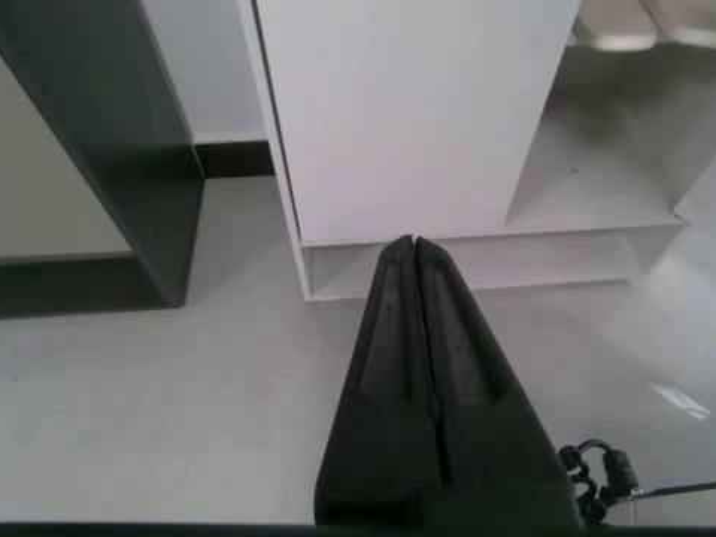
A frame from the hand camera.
From this vantage point, how far off is the surface at (660, 73) (cm)? 62.2 cm
Depth of the surface at (343, 172) from the viewer (cm)? 49.8 cm
How far back from the lens is the surface at (416, 99) (cm)? 43.2 cm
distance camera the surface at (205, 391)
In cm, please. 64.3 cm
What's the distance to the surface at (448, 194) from the camera position (cm)? 53.6 cm
Work out how far the surface at (246, 303) is from the camera's viewpoint. In cm, please. 71.6 cm
Estimate how far from the lens the surface at (509, 44) is. In cm, please. 39.5 cm
